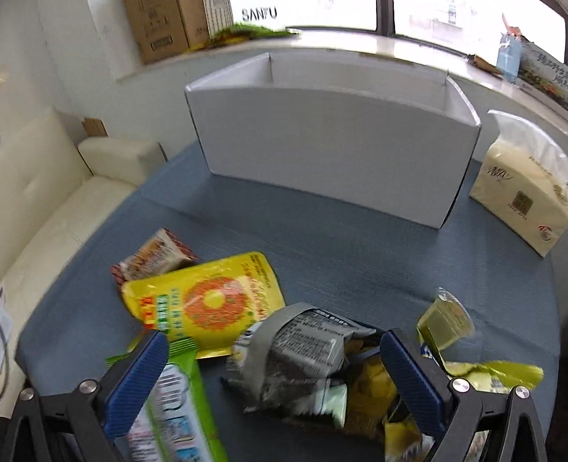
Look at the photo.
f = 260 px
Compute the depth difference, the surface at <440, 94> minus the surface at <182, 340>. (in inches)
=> Around 5.0 inches.
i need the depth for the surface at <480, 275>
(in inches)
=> Around 7.4 inches.
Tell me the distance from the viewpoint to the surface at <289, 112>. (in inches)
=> Around 8.4 inches.
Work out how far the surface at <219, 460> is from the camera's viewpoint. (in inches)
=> Around 4.1 inches.
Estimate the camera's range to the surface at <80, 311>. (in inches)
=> Around 7.8 inches.
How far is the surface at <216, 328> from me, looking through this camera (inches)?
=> Around 6.4 inches.
